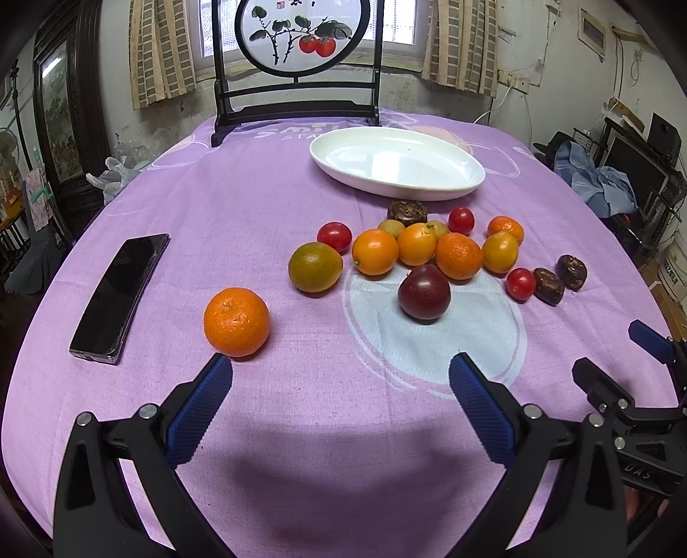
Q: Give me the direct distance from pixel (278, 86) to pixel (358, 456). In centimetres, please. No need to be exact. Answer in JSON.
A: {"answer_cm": 61}
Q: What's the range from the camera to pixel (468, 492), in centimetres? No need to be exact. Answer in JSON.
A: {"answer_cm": 10}
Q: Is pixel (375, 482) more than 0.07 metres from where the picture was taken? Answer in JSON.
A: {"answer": true}
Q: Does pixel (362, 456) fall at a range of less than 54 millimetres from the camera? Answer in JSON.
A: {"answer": false}
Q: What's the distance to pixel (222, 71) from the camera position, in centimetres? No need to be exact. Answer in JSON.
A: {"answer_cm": 39}
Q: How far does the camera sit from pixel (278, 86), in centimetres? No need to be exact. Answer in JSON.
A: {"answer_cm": 43}
